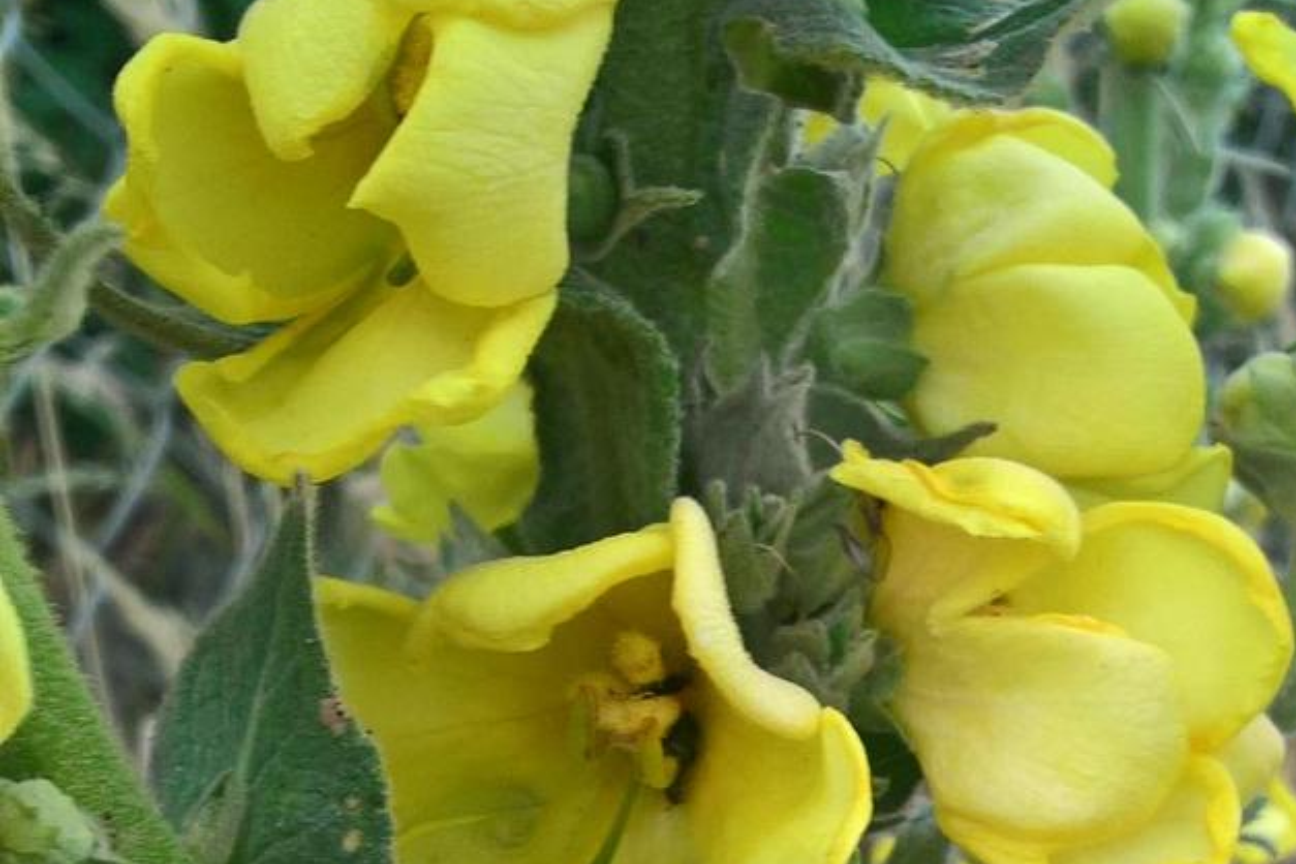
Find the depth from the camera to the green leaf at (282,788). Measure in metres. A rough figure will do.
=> 0.23 m
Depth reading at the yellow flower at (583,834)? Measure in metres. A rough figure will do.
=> 0.24 m
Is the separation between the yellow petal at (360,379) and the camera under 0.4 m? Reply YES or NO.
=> YES
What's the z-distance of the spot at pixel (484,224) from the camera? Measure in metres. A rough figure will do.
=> 0.21 m
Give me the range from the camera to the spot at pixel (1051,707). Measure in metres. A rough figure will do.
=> 0.23 m
